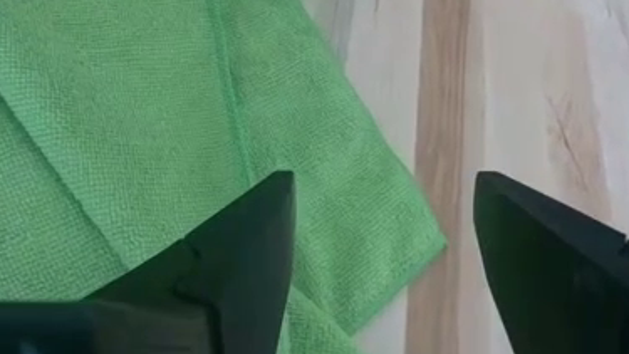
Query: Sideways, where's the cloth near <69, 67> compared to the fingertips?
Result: Left: 11.9 cm.
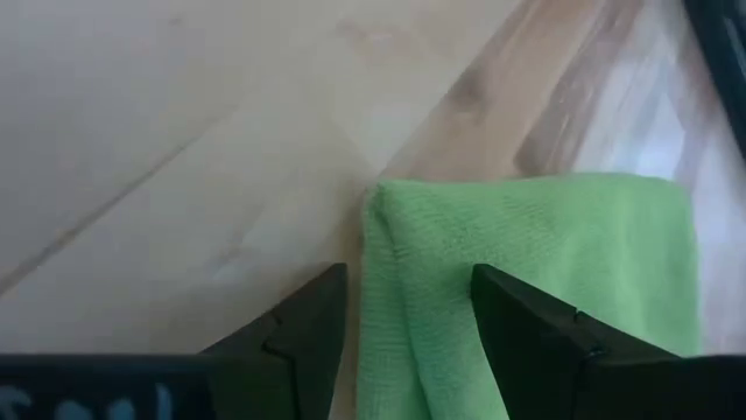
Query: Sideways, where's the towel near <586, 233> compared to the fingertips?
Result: Right: 7.7 cm.
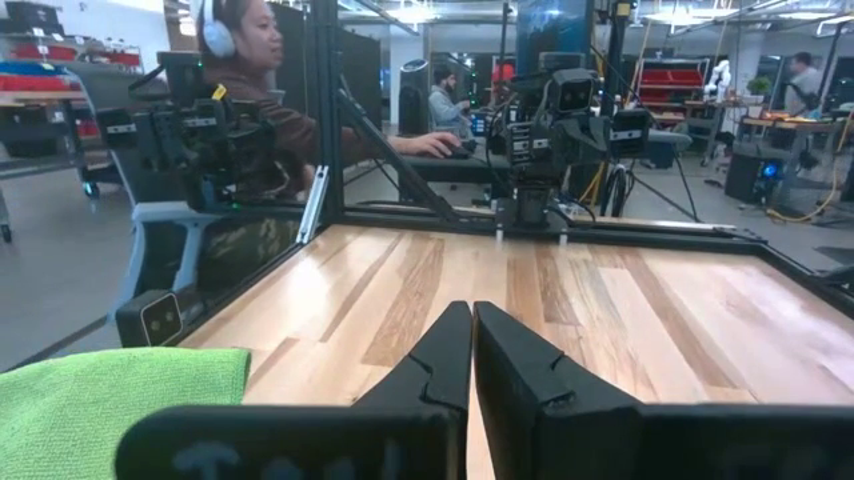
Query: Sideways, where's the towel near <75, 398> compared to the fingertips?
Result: Left: 21.3 cm.
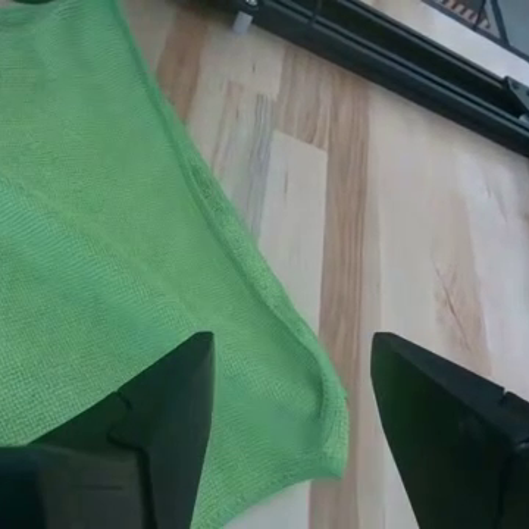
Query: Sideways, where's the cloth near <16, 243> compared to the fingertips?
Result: Left: 12.0 cm.
